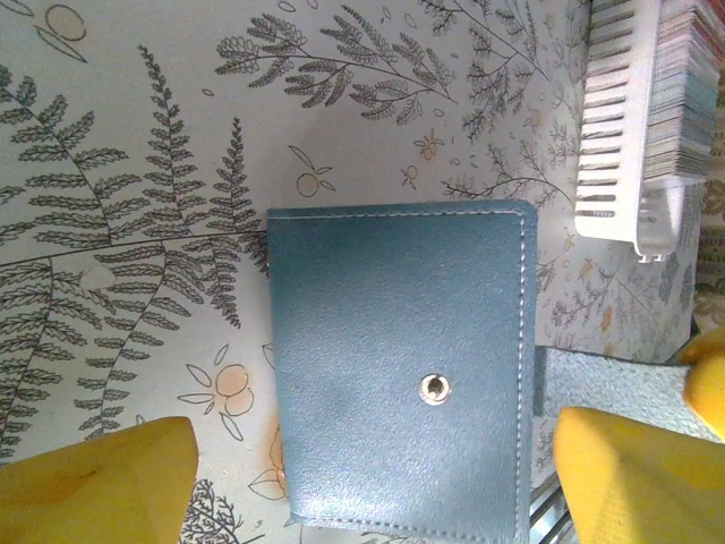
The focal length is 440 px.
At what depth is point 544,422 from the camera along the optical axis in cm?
29.4

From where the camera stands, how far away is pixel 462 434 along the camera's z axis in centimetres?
12.6

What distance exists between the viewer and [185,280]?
122 mm

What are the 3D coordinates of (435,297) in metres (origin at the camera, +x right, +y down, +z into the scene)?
(0.019, 0.007, 0.122)

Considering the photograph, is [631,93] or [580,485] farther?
[631,93]

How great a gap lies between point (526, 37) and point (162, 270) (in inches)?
8.50

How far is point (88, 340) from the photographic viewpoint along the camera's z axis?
108mm

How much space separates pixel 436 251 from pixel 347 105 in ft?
0.223

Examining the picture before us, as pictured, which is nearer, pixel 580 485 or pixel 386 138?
pixel 580 485

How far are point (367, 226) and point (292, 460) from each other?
82mm

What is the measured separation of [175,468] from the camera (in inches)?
3.36

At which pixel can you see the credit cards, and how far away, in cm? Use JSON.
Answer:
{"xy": [685, 79], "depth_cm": 23.9}

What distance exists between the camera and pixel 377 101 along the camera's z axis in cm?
16.4

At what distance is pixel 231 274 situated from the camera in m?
0.131

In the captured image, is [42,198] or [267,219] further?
[267,219]

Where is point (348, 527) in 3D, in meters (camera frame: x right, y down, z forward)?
(-0.006, 0.084, 0.144)

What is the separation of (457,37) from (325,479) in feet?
0.605

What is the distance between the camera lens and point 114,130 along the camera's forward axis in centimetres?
10.7
